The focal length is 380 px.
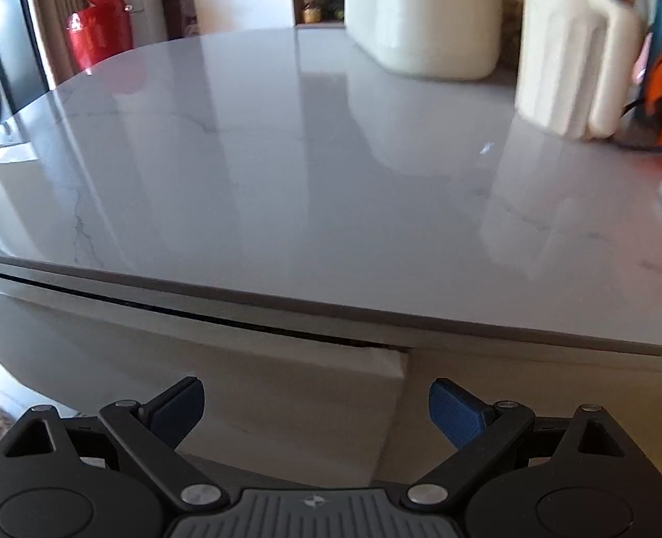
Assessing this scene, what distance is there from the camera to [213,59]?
399 mm

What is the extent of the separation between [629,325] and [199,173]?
0.701ft

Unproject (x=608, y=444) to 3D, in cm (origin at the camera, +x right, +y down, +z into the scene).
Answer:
(6.3, 3.8, 6.3)

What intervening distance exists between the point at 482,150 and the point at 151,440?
22.0 cm

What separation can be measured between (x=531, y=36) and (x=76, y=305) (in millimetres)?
335

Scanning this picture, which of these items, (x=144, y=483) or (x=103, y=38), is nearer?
(x=144, y=483)

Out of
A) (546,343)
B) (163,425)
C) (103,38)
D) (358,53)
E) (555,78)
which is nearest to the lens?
(163,425)

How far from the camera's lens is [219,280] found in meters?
0.135

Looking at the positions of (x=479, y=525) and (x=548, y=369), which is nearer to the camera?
(x=479, y=525)

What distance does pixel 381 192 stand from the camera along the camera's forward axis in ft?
0.521

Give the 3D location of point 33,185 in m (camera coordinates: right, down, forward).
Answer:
(-0.197, -0.060, 0.196)

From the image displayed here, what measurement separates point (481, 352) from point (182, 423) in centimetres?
9.8

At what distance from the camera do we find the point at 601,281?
132 millimetres

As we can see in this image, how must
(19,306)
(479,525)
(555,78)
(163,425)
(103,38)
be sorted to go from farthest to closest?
(103,38) → (555,78) → (19,306) → (163,425) → (479,525)

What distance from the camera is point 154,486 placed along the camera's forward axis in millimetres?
54

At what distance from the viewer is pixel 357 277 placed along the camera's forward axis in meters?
0.125

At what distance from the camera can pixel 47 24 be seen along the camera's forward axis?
1099 millimetres

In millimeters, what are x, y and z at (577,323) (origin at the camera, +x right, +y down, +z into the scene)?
(89, 18, 117)

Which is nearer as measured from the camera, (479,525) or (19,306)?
(479,525)

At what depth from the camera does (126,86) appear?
35.0 cm

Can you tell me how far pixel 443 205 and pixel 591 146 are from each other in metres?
0.172

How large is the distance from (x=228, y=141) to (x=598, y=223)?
0.205 m

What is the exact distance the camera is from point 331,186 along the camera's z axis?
0.163 meters
